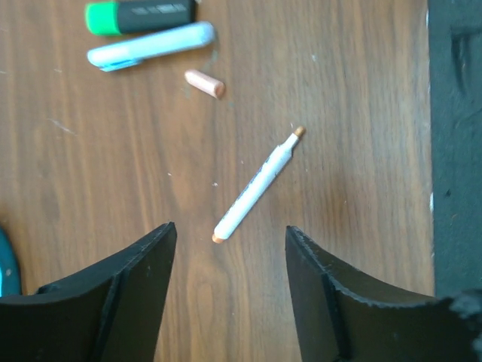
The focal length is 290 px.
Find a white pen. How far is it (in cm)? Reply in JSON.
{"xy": [282, 154], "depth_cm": 22.0}
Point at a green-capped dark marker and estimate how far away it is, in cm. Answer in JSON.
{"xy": [109, 18], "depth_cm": 25.3}
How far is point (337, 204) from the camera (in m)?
0.209
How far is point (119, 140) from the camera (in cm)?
28.1
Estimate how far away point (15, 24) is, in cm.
32.6
